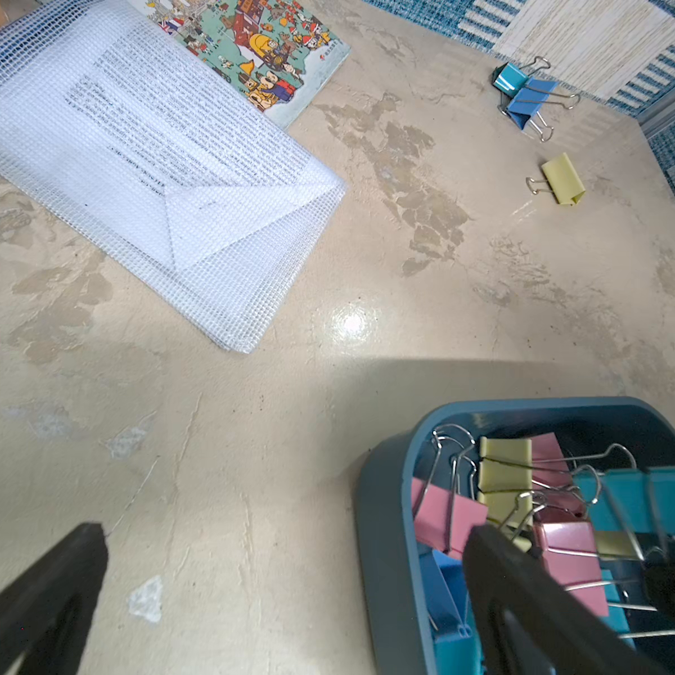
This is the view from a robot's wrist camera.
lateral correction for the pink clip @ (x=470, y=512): right
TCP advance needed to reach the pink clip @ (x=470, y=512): 7.9 centimetres
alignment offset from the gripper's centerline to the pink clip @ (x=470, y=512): right by 9.8 centimetres, then down by 8.9 centimetres
